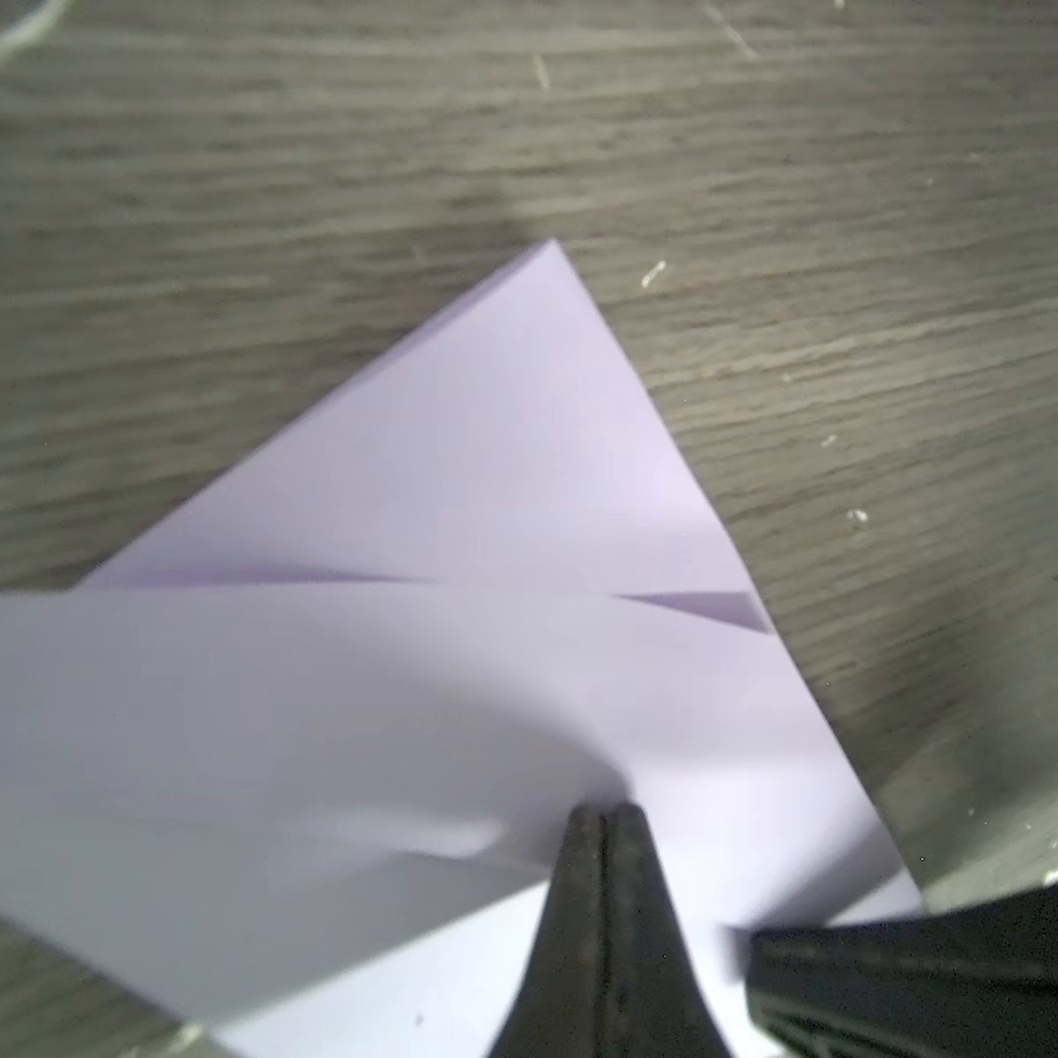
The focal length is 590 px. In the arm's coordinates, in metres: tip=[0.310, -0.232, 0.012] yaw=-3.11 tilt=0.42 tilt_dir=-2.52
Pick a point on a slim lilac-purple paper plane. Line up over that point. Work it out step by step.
Slim lilac-purple paper plane: pixel (247, 765)
Where the gripper would land: (588, 838)
Gap right in the image ≈ -0.045 m
Gap up in the image ≈ 0.025 m
Image right, in the arm's axes = (cos(yaw), sin(yaw)) = (cos(-3.11), sin(-3.11)) = (-1.000, -0.032)
Image up, in the arm's axes = (-sin(yaw), cos(yaw)) = (0.032, -1.000)
Move = gap right × image right + gap up × image up = -0.045 × (-1.000, -0.032) + 0.025 × (0.032, -1.000) = (0.046, -0.024) m
Goal = tip + move = (0.310, -0.232) + (0.046, -0.024) = (0.356, -0.256) m
Length of the move = √(0.046² + (-0.024)²) = 0.052 m
Already lined up (within 0.02 m)? 0.052 ≥ 0.02, so no
